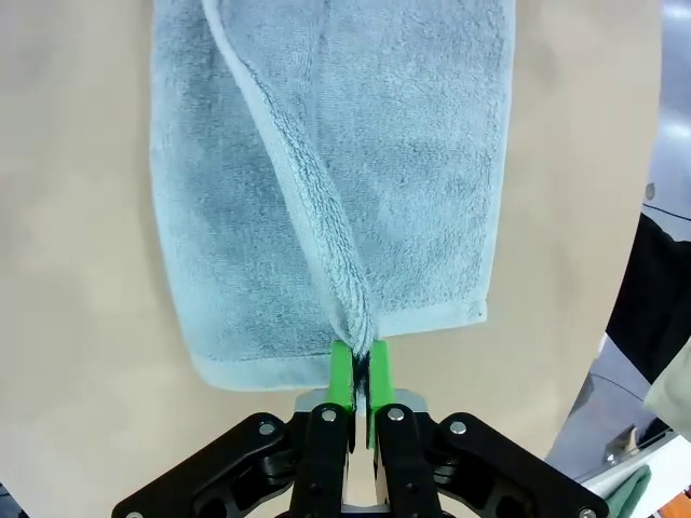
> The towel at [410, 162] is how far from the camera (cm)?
19.9 cm
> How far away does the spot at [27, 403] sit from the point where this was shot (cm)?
20.9 cm
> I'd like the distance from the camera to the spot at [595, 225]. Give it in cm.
24.2 cm
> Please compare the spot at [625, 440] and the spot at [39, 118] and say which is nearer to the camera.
the spot at [39, 118]
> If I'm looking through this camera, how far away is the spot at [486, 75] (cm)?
18.6 cm
